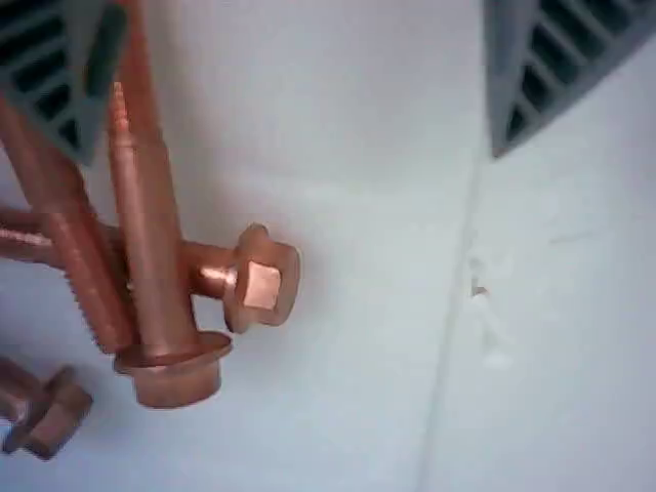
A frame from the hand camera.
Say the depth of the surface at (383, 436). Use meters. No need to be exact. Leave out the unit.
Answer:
0.16
